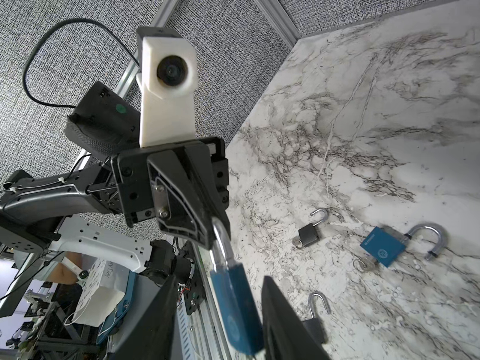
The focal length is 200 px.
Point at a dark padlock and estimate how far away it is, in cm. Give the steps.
Position in the image: (307, 236)
Edges: (299, 248), (326, 210)
Apparent size = sqrt((326 - 299)**2 + (248 - 210)**2) = 47 px
Real size ~ 8.0 cm
Distance from the camera = focal length * real size / apparent size = 200 * 8.0 / 47 = 34.0 cm
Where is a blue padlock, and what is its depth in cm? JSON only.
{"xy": [239, 315], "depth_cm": 9.1}
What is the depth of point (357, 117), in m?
0.389
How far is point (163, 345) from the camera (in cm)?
7.4
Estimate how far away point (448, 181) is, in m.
0.251
